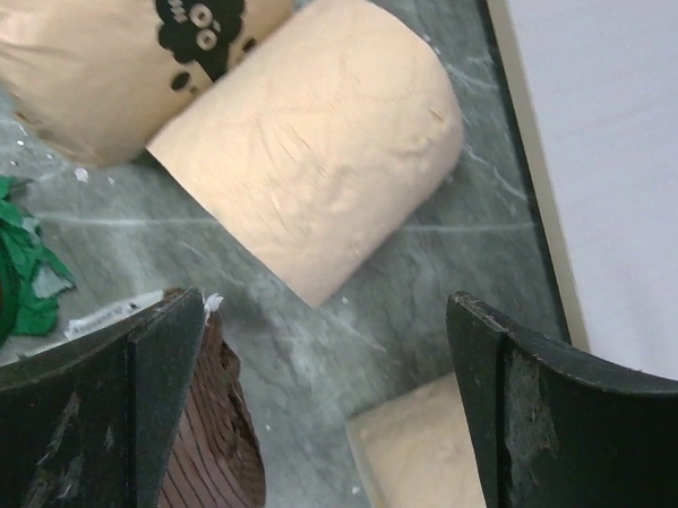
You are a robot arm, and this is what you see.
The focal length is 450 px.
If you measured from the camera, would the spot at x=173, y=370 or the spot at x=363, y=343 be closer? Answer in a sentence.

Of the spot at x=363, y=343 and the spot at x=173, y=370, the one nearer the lens is the spot at x=173, y=370.

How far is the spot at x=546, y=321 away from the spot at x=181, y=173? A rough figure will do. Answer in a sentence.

Taking depth into account, the spot at x=546, y=321 and the spot at x=181, y=173 are 0.28 meters apart.

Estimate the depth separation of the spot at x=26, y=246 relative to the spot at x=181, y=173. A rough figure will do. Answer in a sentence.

Along the optical axis, the spot at x=26, y=246 is offset behind the spot at x=181, y=173 by 0.07 meters.

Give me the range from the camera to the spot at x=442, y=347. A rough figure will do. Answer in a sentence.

The camera is separated from the spot at x=442, y=347 by 0.31 meters.

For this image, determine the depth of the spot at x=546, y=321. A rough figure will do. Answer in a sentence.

The spot at x=546, y=321 appears at a camera distance of 0.33 meters.

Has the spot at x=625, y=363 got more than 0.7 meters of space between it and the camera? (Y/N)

N.

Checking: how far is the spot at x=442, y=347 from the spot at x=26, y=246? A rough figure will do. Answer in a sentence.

The estimated distance from the spot at x=26, y=246 to the spot at x=442, y=347 is 0.26 meters.

